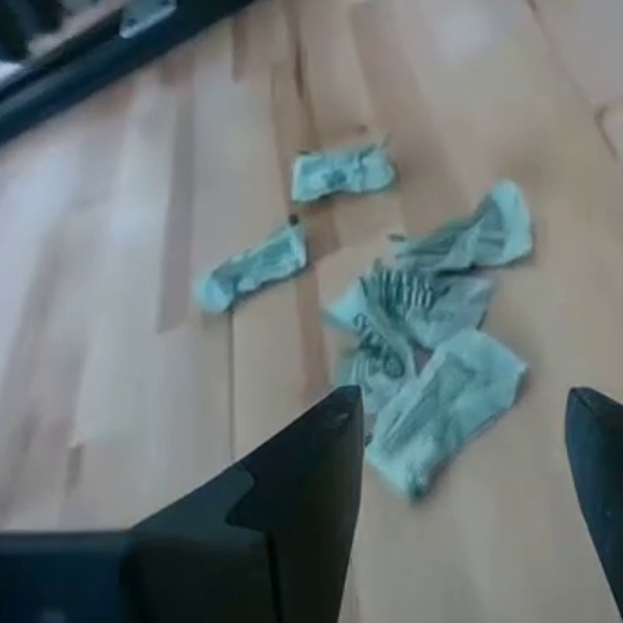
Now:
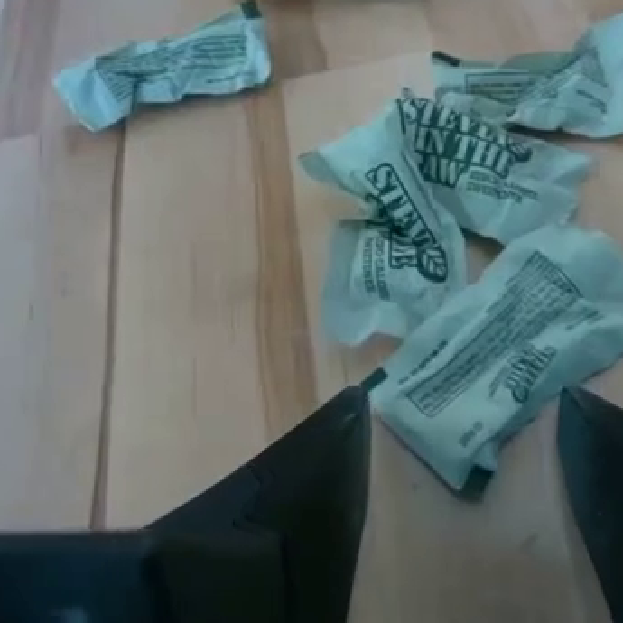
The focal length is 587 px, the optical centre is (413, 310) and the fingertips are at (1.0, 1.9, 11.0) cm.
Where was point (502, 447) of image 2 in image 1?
[434, 476]
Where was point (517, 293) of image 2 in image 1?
[439, 378]
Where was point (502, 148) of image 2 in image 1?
[427, 291]
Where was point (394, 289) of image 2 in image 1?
[373, 386]
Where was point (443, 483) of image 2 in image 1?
[403, 500]
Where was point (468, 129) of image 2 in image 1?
[406, 282]
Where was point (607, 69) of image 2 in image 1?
[504, 215]
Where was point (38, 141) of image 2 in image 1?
[187, 326]
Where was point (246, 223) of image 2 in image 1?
[297, 356]
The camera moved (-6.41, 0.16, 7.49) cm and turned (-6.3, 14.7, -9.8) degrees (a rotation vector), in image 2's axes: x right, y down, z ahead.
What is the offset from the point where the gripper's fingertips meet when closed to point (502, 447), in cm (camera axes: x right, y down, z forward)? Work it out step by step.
Same point in image 1: (434, 476)
Lens distortion: small
Corrected for the turn = (434, 476) rotated by (6.3, -14.7, 9.8) degrees = (260, 400)
Shift in x = 260 - 502 = -242 px
Pixels from centre = 260 - 413 = -153 px
Depth = (focal length * move right - pixels from centre * move ahead) / shift = (587 * (-6.41) - (-153) * 7.49) / (-242) = (-3762.67 - (-1145.97)) / (-242) = -2616.7 / (-242) = 10.8 cm
Right of the camera = (x - centre x) * depth / focal length = (502 - 413) * 10.8 / 587 = 1.6 cm
Down from the camera = (y - centre y) * depth / focal length = (447 - 310) * 10.8 / 587 = 2.5 cm
Offset = (right, down, depth) - fingertips = (1.6, 2.5, 10.8) - (1.0, 1.9, 11.0) = (0.6, 0.6, -0.2) cm
Between the fingers? yes
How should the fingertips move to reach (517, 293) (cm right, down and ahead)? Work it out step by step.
Same point in image 1: (439, 378)
Lens distortion: small
Corrected for the turn = (439, 378) rotated by (6.3, -14.7, 9.8) degrees = (281, 304)
Shift in x = 281 - 517 = -236 px
Pixels from centre = 281 - 413 = -132 px
Depth = (focal length * move right - pixels from centre * move ahead) / shift = (587 * (-6.41) - (-132) * 7.49) / (-236) = (-3762.67 - (-988.68)) / (-236) = -2773.99 / (-236) = 11.8 cm
Right of the camera = (x - centre x) * depth / focal length = (517 - 413) * 11.8 / 587 = 2.1 cm
Down from the camera = (y - centre y) * depth / focal length = (293 - 310) * 11.8 / 587 = -0.3 cm
Offset = (right, down, depth) - fingertips = (2.1, -0.3, 11.8) - (1.0, 1.9, 11.0) = (1.1, -2.2, 0.8) cm
Between the fingers? no
